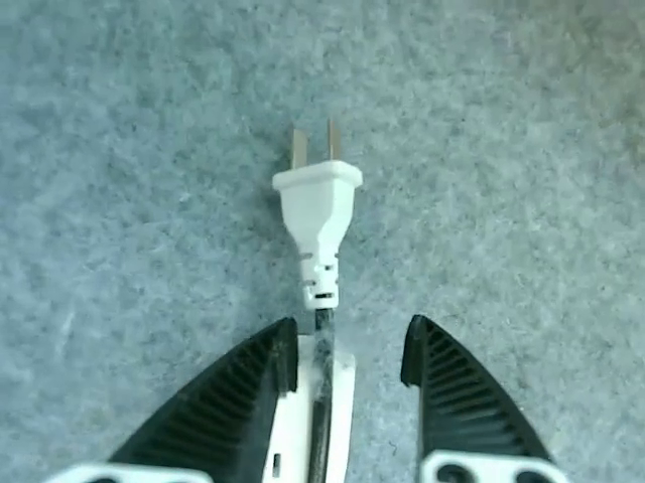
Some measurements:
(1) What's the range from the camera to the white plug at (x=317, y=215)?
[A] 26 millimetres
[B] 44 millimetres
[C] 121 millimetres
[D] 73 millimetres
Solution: C
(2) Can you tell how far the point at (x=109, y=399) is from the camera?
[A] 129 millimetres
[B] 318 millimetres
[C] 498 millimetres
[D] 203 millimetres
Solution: A
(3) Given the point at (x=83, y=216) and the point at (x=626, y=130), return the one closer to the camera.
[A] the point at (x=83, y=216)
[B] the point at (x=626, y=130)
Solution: A
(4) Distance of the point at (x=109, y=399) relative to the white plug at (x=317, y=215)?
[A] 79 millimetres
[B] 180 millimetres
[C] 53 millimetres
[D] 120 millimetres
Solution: A
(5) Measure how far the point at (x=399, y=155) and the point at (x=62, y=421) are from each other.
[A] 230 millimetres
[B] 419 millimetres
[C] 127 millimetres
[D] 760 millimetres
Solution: C
